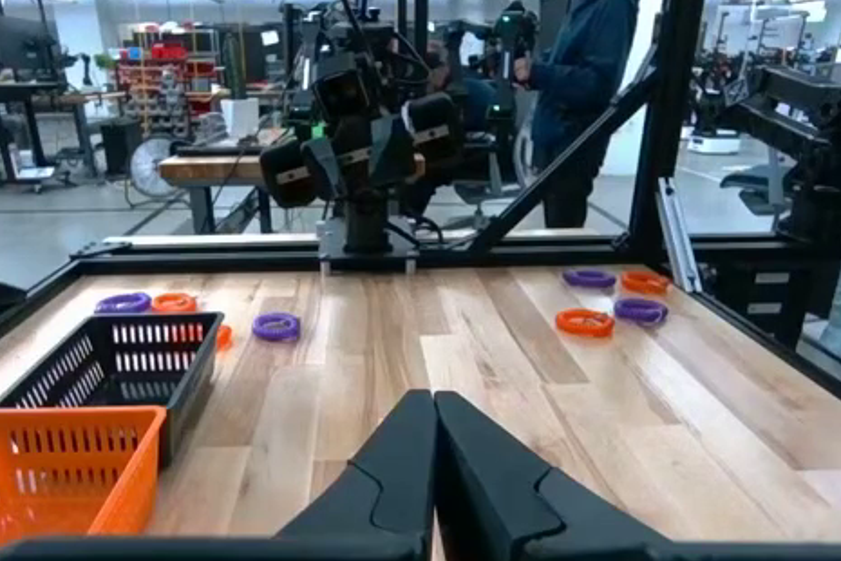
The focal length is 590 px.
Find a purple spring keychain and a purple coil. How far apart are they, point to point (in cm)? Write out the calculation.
Purple spring keychain: pixel (277, 324), depth: about 59.6 cm
Purple coil: pixel (642, 312), depth: about 60.5 cm
Gap in the image plane: about 37.6 cm
Depth gap = 60.5 - 59.6 = 0.9 cm
Total distance = sqrt(gap in the image plane^2 + depth gap^2) = sqrt(37.6^2 + 0.9^2) = 37.6 cm
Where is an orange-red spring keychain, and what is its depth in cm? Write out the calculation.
Position in the image: (586, 323)
Edges: (555, 320), (613, 325)
Span in pixels = sqrt((613 - 555)^2 + (325 - 320)^2) = 58 px
True span: about 5.5 cm
Depth = focal length * true span / span in pixels = 590 * 5.5 / 58 = 55.9 cm
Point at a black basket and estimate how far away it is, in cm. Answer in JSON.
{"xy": [132, 359], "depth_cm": 49.0}
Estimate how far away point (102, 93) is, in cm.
340.2
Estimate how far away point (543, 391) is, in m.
0.471
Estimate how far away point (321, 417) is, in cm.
43.9
